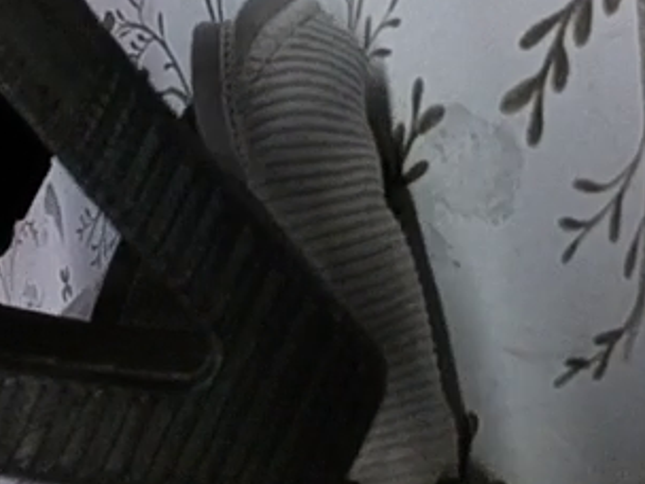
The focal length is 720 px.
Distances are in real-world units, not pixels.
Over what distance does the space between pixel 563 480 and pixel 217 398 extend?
0.162 feet

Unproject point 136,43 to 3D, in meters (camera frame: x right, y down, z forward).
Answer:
(-0.051, -0.053, 0.188)

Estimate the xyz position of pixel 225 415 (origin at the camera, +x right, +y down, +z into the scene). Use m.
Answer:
(-0.010, 0.018, 0.072)

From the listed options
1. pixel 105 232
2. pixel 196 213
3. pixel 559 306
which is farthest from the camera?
pixel 105 232

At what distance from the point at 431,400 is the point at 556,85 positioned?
0.048 m

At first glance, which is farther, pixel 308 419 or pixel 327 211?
pixel 327 211

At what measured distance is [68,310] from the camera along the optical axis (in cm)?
23.3

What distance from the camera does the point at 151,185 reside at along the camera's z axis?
6.4 cm

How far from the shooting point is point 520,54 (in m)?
0.092

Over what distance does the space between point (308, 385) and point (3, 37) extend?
0.045 meters

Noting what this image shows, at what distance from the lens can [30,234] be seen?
276mm

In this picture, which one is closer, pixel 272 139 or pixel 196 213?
pixel 196 213

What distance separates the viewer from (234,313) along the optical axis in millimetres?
70

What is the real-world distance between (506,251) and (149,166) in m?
0.052

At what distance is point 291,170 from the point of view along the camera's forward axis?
10.7 centimetres

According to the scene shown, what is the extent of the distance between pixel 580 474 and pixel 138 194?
6.6cm

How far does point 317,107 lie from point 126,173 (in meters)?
0.050

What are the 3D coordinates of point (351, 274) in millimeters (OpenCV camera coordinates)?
(4, 5, 105)

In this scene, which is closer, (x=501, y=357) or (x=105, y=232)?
(x=501, y=357)

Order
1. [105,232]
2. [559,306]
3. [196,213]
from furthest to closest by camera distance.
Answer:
[105,232] → [559,306] → [196,213]

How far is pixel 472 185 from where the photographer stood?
10.0cm

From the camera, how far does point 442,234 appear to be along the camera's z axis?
10.5cm

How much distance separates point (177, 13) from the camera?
16.8cm
